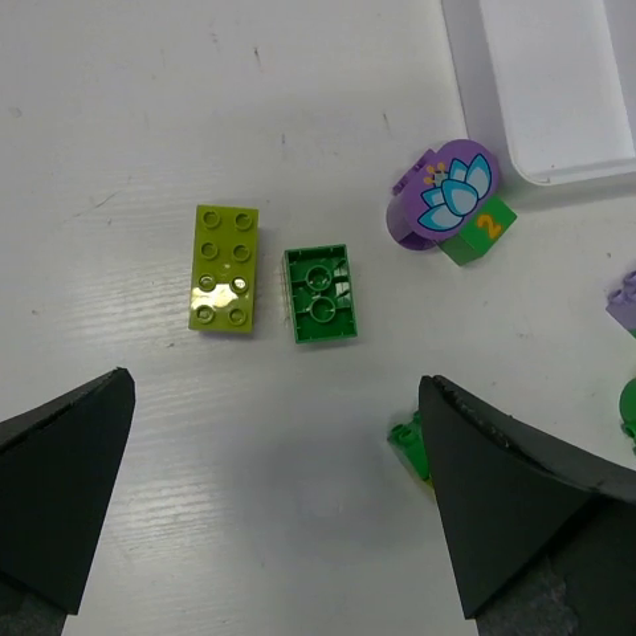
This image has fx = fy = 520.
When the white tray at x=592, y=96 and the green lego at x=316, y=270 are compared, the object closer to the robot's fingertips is the green lego.
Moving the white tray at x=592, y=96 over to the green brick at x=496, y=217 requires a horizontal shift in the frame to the left.
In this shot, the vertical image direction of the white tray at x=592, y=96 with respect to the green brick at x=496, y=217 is up.
